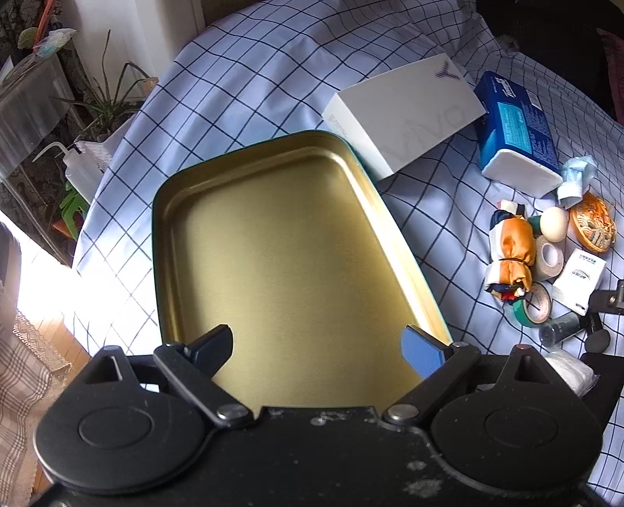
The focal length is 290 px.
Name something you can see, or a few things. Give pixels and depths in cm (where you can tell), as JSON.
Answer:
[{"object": "pale blue sheet", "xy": [249, 74], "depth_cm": 29.0}, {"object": "clear squeeze bottle", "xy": [78, 171]}, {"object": "potted plant", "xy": [105, 105], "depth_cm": 36.5}, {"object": "green stool", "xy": [72, 206], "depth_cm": 48.9}, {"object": "checked cloth", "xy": [440, 206], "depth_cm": 27.6}, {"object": "wooden floor", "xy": [58, 335]}]

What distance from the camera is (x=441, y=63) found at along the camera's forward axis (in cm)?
26.8

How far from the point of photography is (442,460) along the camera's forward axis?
0.043 meters

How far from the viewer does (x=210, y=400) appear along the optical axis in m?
0.062

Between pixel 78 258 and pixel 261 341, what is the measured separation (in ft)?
0.838

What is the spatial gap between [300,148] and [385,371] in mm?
237

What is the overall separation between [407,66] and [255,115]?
0.583 ft

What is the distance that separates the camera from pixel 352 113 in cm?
23.8

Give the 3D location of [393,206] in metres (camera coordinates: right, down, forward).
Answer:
(0.072, -0.050, 0.279)

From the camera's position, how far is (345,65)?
29.9 centimetres

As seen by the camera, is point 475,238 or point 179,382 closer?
point 179,382

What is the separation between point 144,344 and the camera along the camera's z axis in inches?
8.92

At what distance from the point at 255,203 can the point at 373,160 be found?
12.3 cm

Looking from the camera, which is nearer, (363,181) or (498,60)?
(363,181)

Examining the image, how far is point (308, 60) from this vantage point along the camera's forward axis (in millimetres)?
293

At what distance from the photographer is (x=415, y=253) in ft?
0.899

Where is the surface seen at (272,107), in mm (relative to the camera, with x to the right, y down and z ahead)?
(-53, -168, 292)

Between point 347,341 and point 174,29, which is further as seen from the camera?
point 174,29
